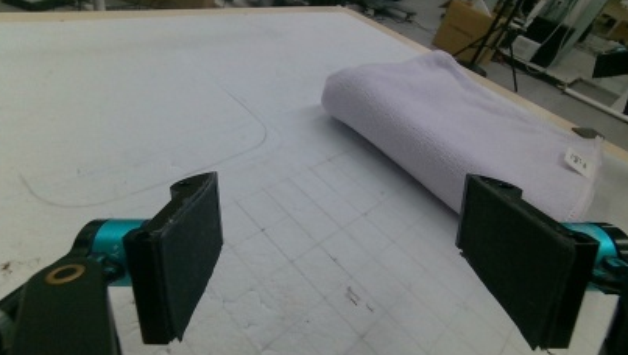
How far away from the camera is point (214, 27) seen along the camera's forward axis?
37.0 centimetres

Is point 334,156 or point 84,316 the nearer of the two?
point 84,316

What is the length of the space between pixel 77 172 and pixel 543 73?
3.457 m

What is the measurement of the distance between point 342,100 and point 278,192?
0.090 metres

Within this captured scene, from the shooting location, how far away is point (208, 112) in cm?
24.6

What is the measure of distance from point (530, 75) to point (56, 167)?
3409 millimetres

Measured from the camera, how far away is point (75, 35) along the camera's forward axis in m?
0.284

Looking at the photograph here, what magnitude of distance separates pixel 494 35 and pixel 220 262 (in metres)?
2.902

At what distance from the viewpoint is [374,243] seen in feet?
0.630

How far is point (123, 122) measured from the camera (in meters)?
0.215

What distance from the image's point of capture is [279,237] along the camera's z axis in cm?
17.8

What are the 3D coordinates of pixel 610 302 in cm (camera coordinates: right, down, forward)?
(17.6, 7.5, 20.4)

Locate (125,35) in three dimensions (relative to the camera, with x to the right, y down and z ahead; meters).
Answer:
(-0.174, -0.131, 0.306)

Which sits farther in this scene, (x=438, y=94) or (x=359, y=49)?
(x=359, y=49)

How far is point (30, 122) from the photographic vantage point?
0.195 m

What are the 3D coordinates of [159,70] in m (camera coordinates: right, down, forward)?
(-0.126, -0.087, 0.273)

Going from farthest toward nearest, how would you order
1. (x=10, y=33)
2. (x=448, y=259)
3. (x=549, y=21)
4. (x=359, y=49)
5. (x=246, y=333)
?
(x=549, y=21) > (x=359, y=49) > (x=10, y=33) > (x=448, y=259) > (x=246, y=333)

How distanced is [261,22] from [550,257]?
1.387ft

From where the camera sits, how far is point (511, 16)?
8.105 ft

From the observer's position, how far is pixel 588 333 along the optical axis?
0.596 ft

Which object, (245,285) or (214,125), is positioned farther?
(214,125)

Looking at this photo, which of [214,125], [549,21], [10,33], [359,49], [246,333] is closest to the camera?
[246,333]

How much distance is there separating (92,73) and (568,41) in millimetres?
3586
